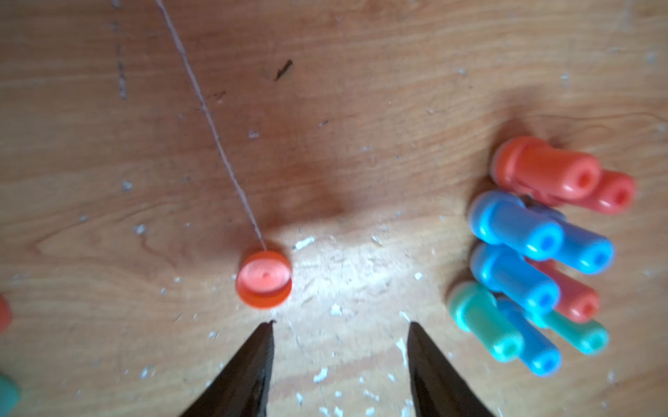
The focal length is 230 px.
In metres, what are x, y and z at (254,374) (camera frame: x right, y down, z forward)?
(-0.028, 0.054, 0.079)

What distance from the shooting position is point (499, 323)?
117mm

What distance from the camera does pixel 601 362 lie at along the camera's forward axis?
0.191 metres

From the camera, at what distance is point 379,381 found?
15.3cm

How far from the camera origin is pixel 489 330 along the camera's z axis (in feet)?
0.385

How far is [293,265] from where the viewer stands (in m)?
0.119

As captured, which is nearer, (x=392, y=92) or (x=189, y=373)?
(x=392, y=92)

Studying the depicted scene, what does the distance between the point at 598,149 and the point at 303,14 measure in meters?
0.172

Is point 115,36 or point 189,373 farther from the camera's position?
point 189,373

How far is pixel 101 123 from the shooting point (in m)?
0.089

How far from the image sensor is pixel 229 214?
107mm

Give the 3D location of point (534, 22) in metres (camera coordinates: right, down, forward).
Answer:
(0.090, -0.077, 0.107)

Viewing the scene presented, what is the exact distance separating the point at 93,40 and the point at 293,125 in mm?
73

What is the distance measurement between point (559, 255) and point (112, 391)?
0.235 metres

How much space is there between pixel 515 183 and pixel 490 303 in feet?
0.201

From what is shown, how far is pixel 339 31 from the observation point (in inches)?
3.70

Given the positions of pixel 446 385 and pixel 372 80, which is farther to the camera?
pixel 372 80
